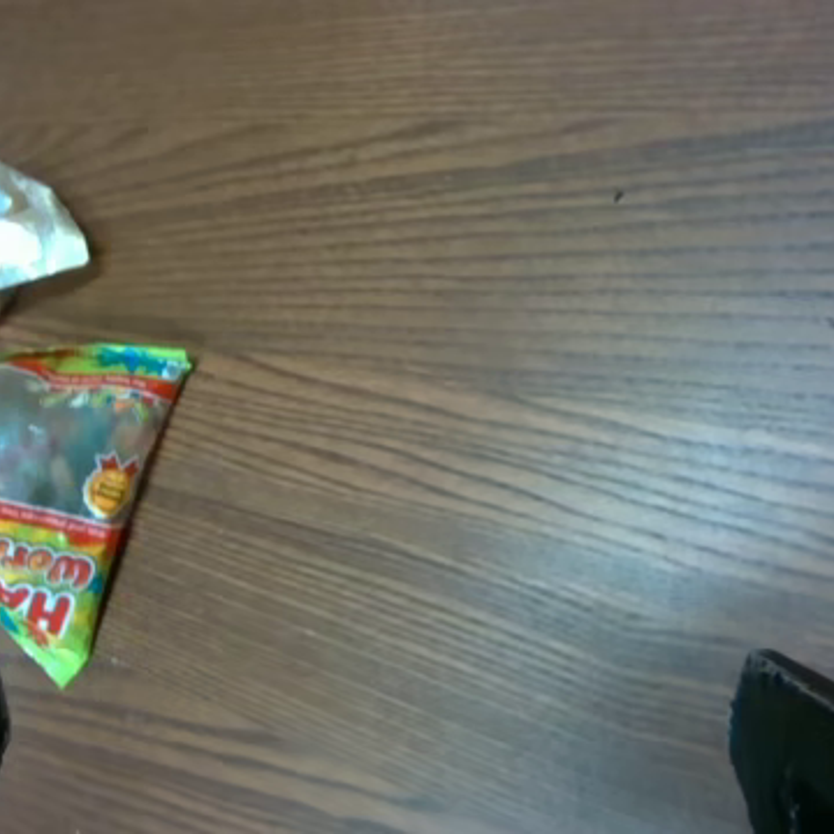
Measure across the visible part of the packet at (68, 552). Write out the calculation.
Actual size ≈ 15.8 cm
Opposite edges: (49, 350), (80, 668)
Size in pixels = √((80 - 49)² + (668 - 350)²) = 320 px
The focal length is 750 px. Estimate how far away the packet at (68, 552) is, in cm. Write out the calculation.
Distance from the camera = focal length × actual size / size in pixels = 750 × 15.8 / 320 = 37.0 cm
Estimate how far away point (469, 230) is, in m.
0.326
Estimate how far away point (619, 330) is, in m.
0.290
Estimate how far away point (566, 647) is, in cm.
27.9
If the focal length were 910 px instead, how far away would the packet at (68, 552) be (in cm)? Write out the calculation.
Distance from the camera = focal length × actual size / size in pixels = 910 × 15.8 / 320 = 44.9 cm
